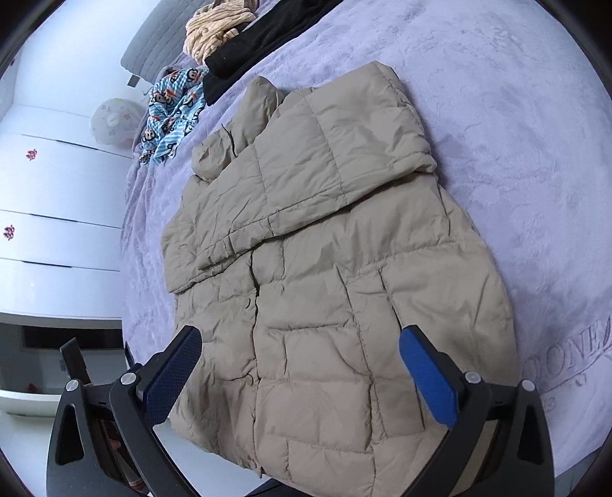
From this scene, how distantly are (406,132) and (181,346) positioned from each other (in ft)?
0.771

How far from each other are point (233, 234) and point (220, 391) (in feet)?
0.758

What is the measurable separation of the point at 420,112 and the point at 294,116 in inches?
6.10

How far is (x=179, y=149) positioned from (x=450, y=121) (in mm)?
715

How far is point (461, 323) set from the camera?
0.140 m

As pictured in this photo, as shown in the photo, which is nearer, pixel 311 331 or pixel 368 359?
pixel 368 359

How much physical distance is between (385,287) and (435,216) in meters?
0.075

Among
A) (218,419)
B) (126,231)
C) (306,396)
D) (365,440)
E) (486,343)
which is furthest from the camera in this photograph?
(126,231)

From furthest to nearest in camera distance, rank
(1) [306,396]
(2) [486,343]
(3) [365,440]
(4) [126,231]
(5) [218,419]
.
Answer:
(4) [126,231]
(5) [218,419]
(1) [306,396]
(3) [365,440]
(2) [486,343]

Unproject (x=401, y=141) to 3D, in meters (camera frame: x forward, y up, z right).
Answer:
(0.178, 0.108, 0.092)

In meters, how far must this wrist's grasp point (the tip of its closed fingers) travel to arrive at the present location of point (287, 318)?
0.123

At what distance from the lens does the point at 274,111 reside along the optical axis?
0.306 m

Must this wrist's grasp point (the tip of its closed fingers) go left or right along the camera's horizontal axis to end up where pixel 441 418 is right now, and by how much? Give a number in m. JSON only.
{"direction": "right", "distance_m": 0.051}

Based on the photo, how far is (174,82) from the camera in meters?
0.598

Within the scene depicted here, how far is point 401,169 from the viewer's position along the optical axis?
173mm

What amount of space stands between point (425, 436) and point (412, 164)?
22.4 centimetres

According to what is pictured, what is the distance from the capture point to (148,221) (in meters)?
0.740

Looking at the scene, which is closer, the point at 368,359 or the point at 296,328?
the point at 368,359

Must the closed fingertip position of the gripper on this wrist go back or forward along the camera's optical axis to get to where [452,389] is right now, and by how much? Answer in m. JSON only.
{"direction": "back", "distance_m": 0.071}

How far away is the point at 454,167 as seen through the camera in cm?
17.6

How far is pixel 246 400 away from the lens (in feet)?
0.851

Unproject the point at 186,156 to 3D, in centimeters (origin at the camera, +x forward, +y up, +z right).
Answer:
(56.2, 29.7, -31.9)

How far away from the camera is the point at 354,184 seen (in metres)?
0.201

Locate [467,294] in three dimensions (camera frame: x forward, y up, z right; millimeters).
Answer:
(140, -25, 124)

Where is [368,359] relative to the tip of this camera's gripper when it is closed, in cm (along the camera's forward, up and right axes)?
(5.1, -4.7, 5.7)

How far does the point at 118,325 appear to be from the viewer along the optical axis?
1.481 m

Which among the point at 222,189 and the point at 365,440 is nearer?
the point at 365,440
